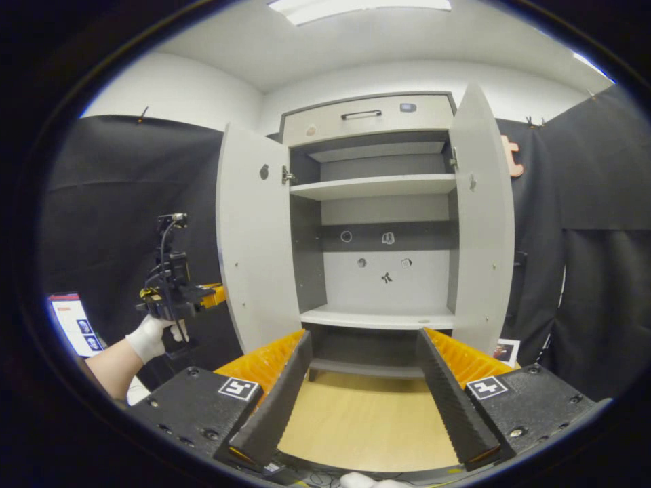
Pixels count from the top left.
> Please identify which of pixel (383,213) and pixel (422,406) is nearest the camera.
pixel (422,406)
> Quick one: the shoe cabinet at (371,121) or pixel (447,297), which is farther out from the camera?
pixel (447,297)
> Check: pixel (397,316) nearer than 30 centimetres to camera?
no
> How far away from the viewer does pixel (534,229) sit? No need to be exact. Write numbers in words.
seventy-four centimetres
